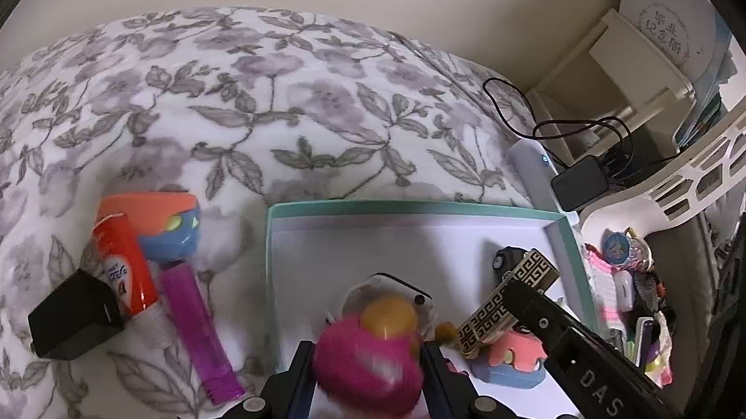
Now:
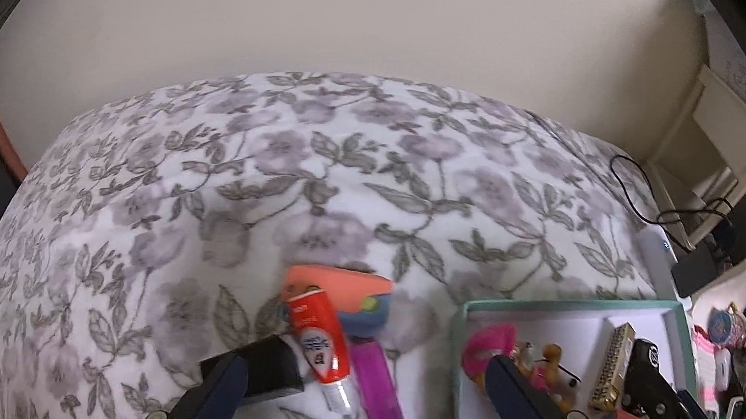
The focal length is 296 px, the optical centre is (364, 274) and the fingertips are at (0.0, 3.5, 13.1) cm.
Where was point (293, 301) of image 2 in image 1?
[94, 231]
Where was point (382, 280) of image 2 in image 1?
[187, 196]
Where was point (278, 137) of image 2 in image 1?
[117, 78]
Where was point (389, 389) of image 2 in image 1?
[202, 315]
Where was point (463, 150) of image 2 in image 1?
[304, 65]
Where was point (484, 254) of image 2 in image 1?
[311, 161]
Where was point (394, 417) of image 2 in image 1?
[210, 347]
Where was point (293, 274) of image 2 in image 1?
[104, 206]
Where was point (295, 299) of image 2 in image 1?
[95, 228]
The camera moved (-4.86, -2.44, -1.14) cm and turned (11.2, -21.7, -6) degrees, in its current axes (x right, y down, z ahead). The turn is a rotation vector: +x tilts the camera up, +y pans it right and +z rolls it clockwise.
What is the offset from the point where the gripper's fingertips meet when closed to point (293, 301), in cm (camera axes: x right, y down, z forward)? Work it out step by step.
Match in image 1: (94, 231)
Lens distortion: too large to triangulate
Depth ≈ 15.9 cm
Right of the camera = (x - centre x) * depth / focal length = (293 - 364) * 15.9 / 296 = -3.8 cm
Down from the camera = (y - centre y) * depth / focal length = (301 - 274) * 15.9 / 296 = 1.5 cm
From the fingertips = (right, down, depth) - fingertips = (-3.8, 1.5, 15.9) - (0.0, 3.5, 13.1) = (-3.8, -2.0, 2.8) cm
Between the fingers? no
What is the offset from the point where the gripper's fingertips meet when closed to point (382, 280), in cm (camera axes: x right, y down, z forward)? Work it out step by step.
Match in image 1: (187, 196)
Lens distortion: too large to triangulate
Depth ≈ 18.8 cm
Right of the camera = (x - centre x) * depth / focal length = (382 - 364) * 18.8 / 296 = 1.1 cm
Down from the camera = (y - centre y) * depth / focal length = (280 - 274) * 18.8 / 296 = 0.4 cm
From the fingertips = (right, down, depth) - fingertips = (1.1, 0.4, 18.8) - (0.0, 3.5, 13.1) = (1.1, -3.1, 5.7) cm
Between the fingers? no
